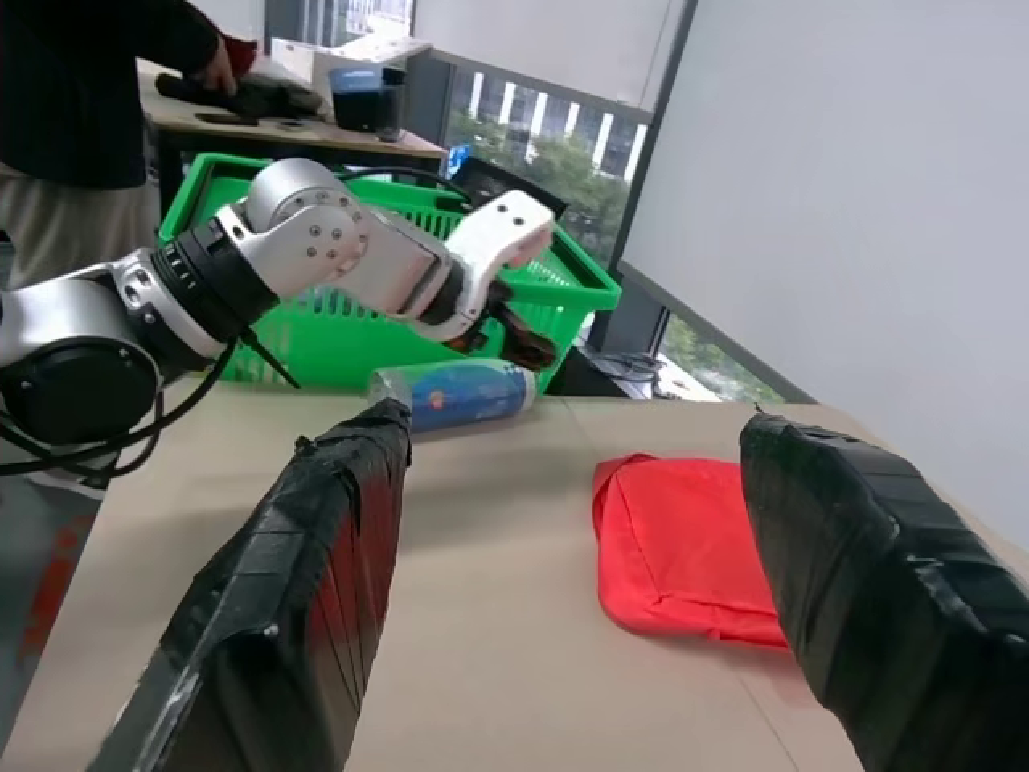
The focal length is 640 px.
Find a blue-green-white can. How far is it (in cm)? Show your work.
Location: (452, 394)
Edge pixels: (448, 362), (455, 426)
Span in the image = √((455 - 448)² + (426 - 362)²) = 64 px
Real span ≈ 5.6 cm
Distance = focal length · real span / span in the image = 640 · 5.6 / 64 = 56.0 cm
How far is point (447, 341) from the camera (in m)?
0.450
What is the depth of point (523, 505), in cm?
49.4
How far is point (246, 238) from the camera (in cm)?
32.2
